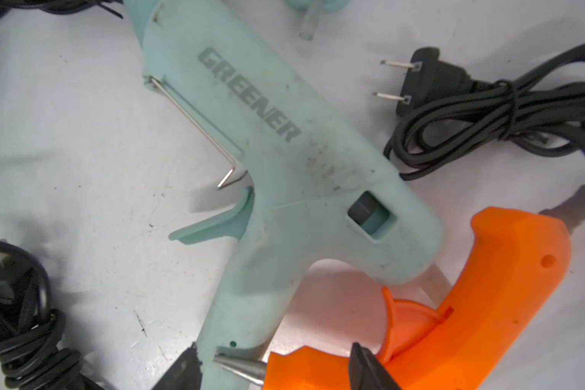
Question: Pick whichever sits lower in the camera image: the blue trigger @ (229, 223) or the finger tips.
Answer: The finger tips

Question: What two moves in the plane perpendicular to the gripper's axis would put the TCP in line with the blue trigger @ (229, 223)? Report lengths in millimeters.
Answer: left 23, then up 33

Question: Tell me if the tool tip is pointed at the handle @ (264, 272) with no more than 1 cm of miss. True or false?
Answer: False

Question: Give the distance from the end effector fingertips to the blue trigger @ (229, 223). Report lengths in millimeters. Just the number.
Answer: 57

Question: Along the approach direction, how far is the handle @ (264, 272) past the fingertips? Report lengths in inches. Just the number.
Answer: 0.9

